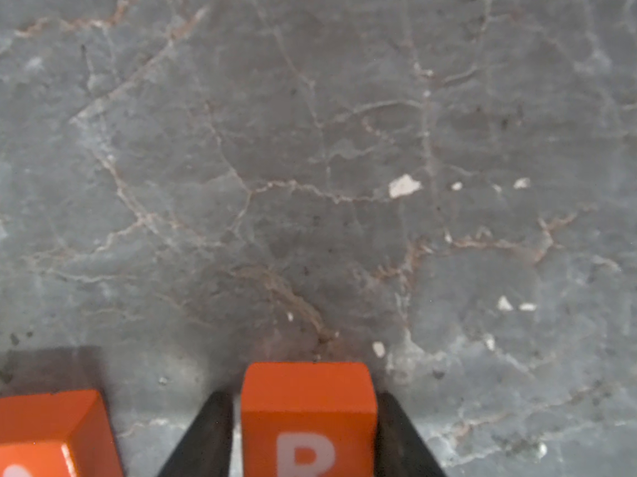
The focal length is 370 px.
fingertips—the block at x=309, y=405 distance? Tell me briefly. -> The block at x=309, y=405 lies roughly 18 millimetres from the fingertips.
